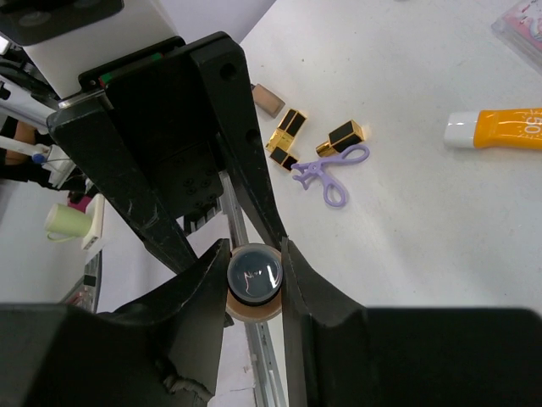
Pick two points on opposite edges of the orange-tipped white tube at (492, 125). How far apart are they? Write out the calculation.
Physical size ≈ 3.2 cm
Endpoints: (492, 110), (492, 147)
Size in pixels = 147 - 110 = 37 px
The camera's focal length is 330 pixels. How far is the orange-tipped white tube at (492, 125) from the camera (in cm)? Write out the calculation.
Depth = focal length * physical size / size in pixels = 330 * 3.2 / 37 = 28.5 cm
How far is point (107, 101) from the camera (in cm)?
14.2
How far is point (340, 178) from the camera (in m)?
0.42
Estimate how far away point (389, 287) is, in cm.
33.0
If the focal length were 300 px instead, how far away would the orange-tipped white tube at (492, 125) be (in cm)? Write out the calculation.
Depth = focal length * physical size / size in pixels = 300 * 3.2 / 37 = 25.9 cm
